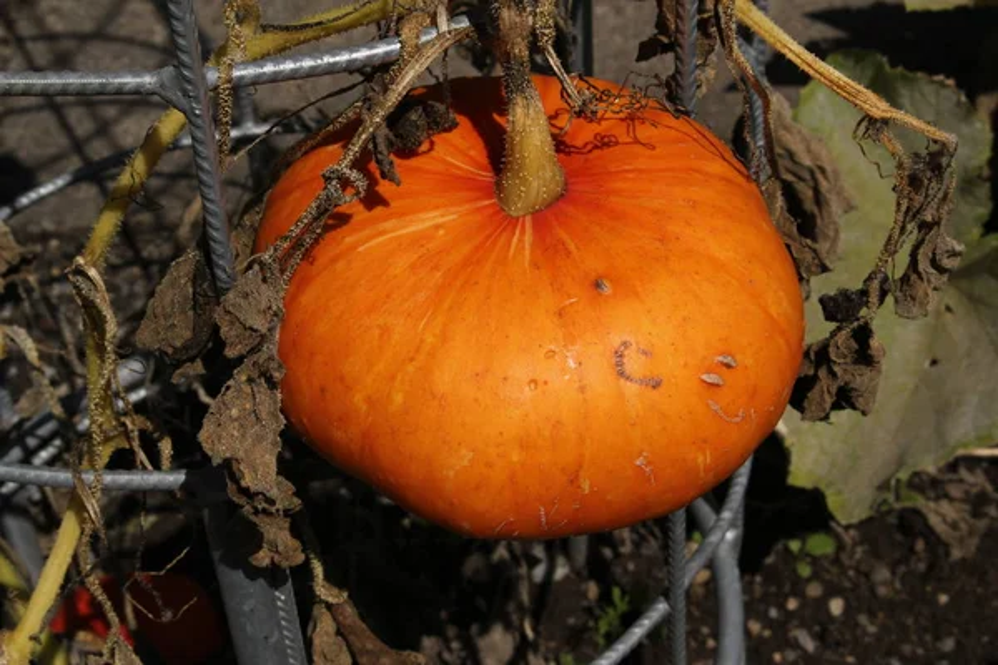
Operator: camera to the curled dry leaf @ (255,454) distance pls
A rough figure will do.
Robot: 67 cm
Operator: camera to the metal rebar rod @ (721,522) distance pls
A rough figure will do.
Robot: 92 cm
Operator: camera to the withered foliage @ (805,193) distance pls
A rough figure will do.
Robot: 84 cm
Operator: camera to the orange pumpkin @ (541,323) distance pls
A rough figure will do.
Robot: 68 cm
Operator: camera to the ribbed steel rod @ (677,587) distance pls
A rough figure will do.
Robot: 90 cm
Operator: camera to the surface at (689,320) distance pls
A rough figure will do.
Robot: 69 cm
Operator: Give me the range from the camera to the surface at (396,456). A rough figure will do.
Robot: 70 cm
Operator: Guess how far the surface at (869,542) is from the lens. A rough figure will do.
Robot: 121 cm
